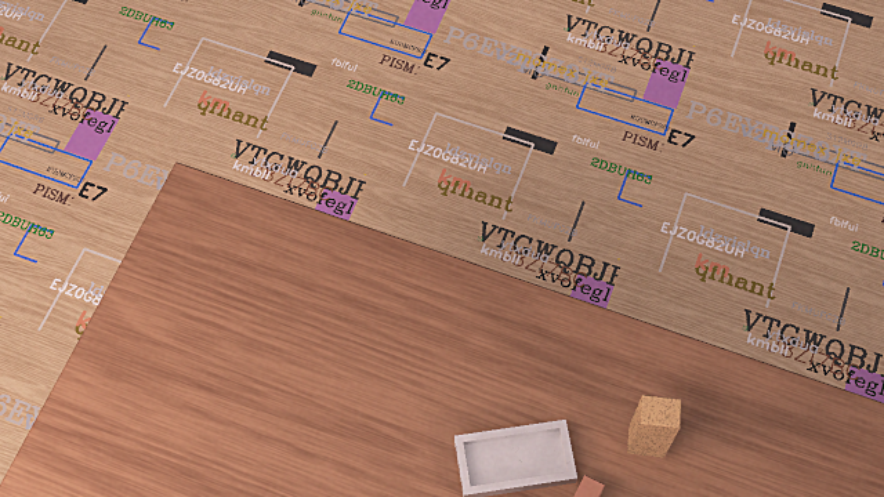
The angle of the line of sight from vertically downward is 26°.
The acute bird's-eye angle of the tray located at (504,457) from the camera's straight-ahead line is 82°.
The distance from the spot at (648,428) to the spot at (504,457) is 13 cm.
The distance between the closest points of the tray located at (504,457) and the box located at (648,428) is 5 cm.
